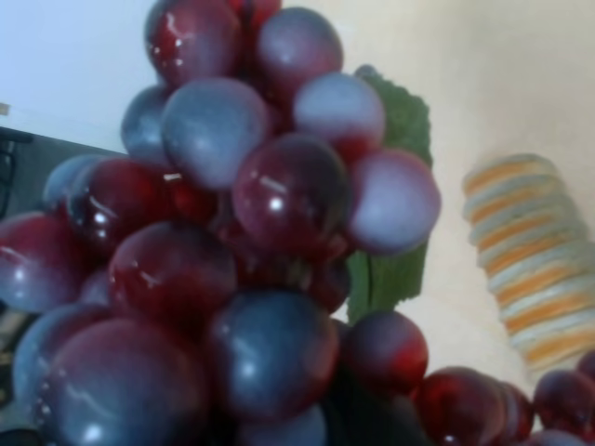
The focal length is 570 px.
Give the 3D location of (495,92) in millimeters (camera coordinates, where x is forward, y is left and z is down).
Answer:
(387, -129, -96)

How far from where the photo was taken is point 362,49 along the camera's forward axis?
491mm

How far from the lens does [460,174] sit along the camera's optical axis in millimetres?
403

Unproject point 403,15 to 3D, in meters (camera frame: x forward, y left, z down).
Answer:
(0.455, -0.080, -0.174)

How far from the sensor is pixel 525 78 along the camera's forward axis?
37.0cm

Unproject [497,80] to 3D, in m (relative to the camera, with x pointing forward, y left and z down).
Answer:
(0.387, -0.131, -0.104)

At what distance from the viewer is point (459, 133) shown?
0.406 m

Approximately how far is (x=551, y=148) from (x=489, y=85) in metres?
0.067

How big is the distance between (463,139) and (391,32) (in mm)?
121

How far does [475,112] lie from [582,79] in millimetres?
74

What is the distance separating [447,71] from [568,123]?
10.4 centimetres

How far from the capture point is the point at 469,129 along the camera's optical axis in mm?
400

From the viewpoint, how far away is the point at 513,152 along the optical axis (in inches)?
14.69

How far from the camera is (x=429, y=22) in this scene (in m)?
0.435

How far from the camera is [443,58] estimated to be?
42.1cm

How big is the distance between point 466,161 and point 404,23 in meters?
0.131

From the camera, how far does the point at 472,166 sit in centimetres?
39.6
